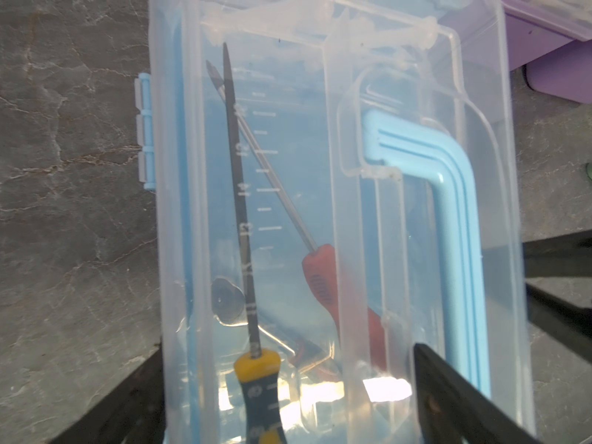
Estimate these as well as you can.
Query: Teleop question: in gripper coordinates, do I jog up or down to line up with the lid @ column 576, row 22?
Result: up
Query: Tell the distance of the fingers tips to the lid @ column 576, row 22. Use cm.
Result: 34.9
